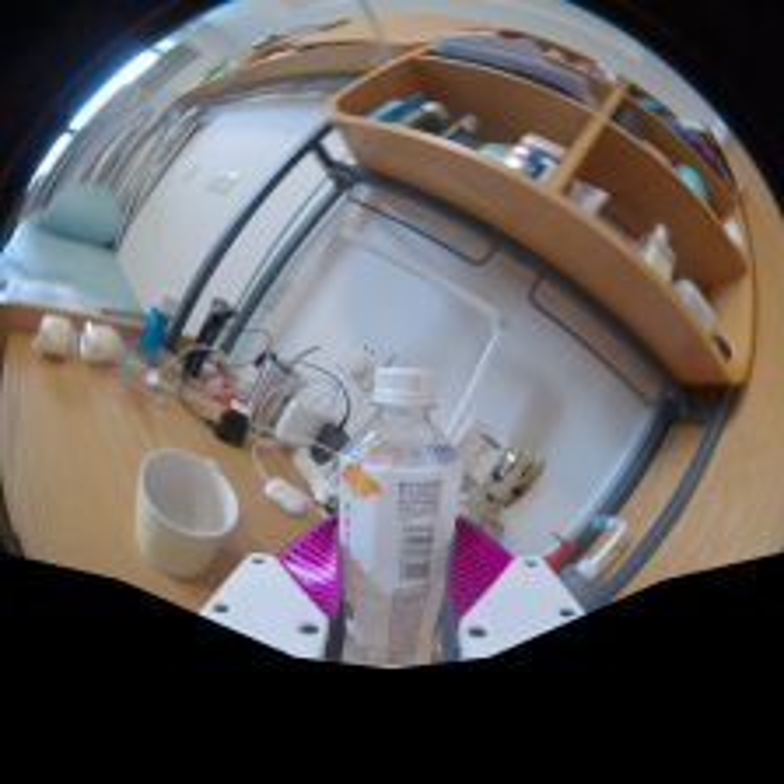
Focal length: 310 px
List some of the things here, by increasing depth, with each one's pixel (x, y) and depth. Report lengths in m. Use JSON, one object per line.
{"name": "white mug", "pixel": [187, 509], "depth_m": 0.214}
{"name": "blue bottle", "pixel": [166, 302], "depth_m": 0.357}
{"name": "white computer mouse", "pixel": [285, 495], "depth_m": 0.367}
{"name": "black power adapter", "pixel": [232, 425], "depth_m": 0.398}
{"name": "white power adapter", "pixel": [299, 425], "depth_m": 0.473}
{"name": "black power adapter", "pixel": [330, 442], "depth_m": 0.479}

